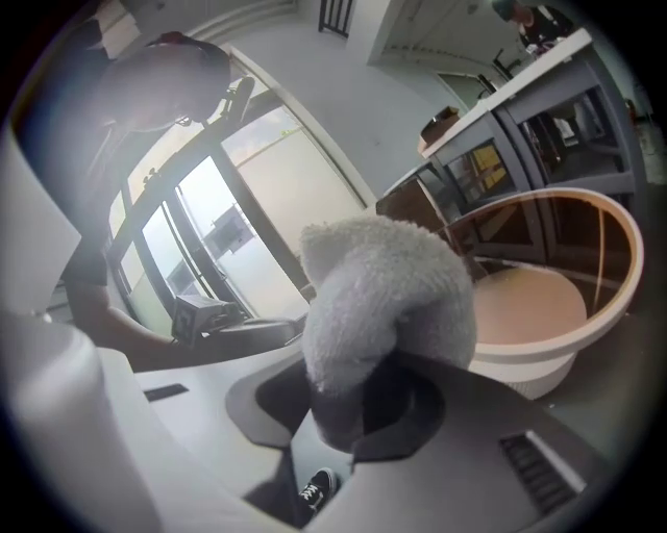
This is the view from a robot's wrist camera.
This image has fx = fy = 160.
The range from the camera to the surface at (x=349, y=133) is 4.0 ft.
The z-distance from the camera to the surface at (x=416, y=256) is 0.2 ft.
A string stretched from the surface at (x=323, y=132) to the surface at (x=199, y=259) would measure 6.1 ft.
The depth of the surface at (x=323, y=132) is 4.1 ft.
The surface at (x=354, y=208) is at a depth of 5.5 ft.
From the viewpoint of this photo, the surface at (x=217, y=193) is 4.7 ft away.
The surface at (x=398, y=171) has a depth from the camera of 4.3 ft.
